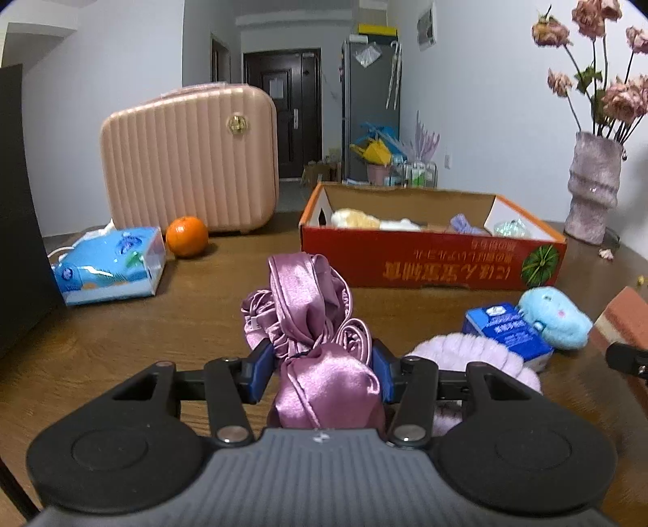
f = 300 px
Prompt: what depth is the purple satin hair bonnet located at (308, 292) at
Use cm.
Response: 15.0

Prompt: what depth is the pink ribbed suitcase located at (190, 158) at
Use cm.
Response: 41.3

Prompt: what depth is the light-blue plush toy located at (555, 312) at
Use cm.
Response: 21.9

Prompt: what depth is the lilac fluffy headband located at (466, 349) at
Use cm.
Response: 16.7

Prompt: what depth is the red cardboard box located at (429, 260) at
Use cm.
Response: 31.1

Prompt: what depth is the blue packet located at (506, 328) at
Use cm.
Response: 22.0

